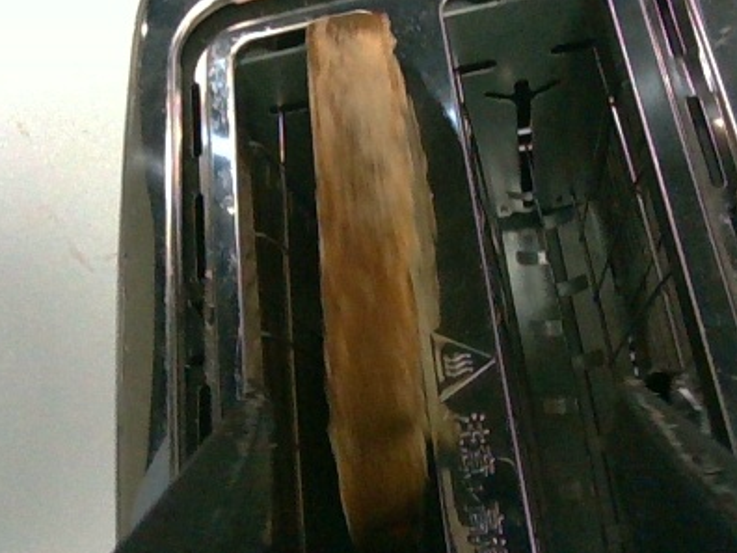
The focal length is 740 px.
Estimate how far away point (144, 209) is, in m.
0.17
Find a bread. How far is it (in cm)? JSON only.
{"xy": [371, 317], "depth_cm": 12.6}
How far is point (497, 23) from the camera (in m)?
0.19
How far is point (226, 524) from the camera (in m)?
0.08
